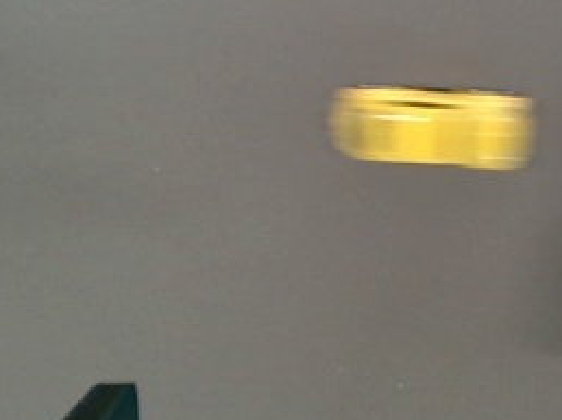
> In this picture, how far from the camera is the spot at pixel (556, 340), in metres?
About 0.554 m from the camera.
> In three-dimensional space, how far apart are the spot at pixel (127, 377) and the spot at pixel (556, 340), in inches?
11.7 in or so.
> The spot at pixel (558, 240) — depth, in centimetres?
53.0 cm.
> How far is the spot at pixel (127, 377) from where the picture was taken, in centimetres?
Roughly 63.1 cm.
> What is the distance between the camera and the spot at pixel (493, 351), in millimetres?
About 567 mm.
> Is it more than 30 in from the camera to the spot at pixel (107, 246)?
no
